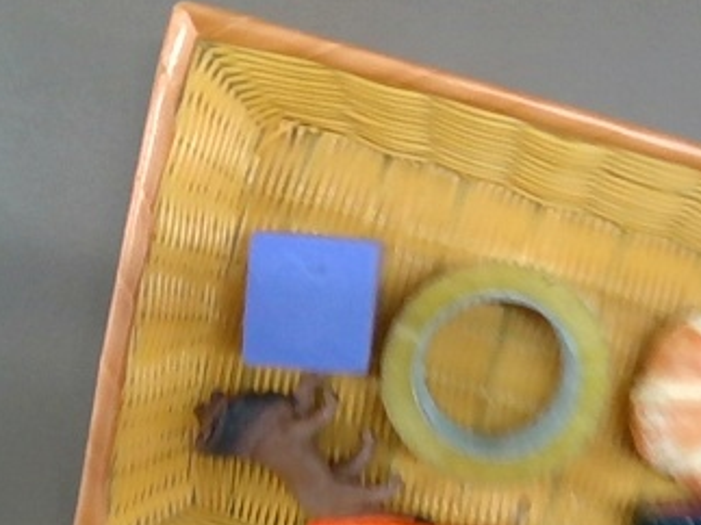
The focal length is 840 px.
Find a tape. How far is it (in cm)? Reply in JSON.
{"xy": [528, 452], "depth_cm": 44.9}
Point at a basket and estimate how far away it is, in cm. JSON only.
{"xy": [281, 129], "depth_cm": 43.2}
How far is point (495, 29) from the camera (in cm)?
43.6
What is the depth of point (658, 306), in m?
0.449
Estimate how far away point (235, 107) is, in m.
0.412
